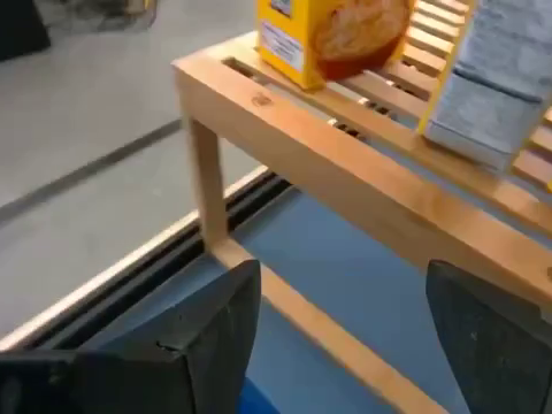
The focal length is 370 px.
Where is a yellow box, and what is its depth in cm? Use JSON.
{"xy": [327, 38], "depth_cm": 17.1}
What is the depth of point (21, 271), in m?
1.234
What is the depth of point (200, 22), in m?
2.467
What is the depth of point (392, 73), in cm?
20.6
